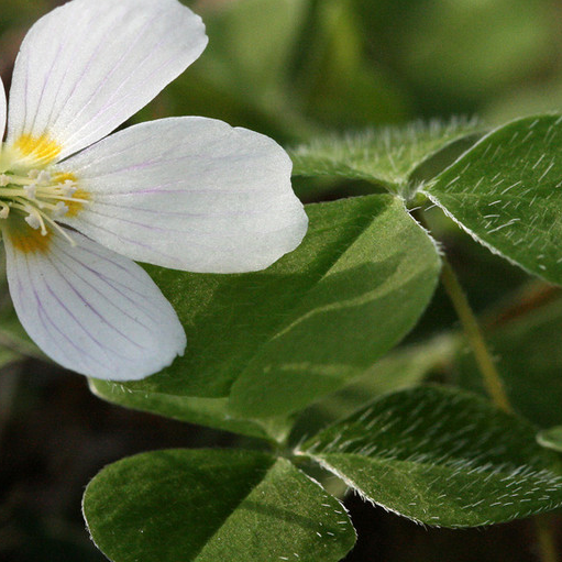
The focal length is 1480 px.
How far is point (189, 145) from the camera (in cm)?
7.2
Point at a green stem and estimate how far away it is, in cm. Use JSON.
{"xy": [475, 339], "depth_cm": 7.9}
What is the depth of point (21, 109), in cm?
7.5
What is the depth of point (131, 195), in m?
0.07
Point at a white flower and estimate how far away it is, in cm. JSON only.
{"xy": [47, 188], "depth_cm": 7.6}
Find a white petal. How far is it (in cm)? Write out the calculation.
Pixel: (189, 195)
Edges: (59, 166), (304, 212)
Apparent size = √((304 - 59)² + (212 - 166)²) = 249 px
Real size ≈ 1.2 cm
Depth = focal length · real size / apparent size = 1480 · 1.2 / 249 = 7.1 cm
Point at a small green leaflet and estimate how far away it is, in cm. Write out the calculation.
Pixel: (301, 311)
Edges: (132, 388), (431, 241)
Apparent size = √((431 - 132)² + (388 - 241)²) = 333 px
Real size ≈ 1.6 cm
Depth = focal length · real size / apparent size = 1480 · 1.6 / 333 = 7.1 cm
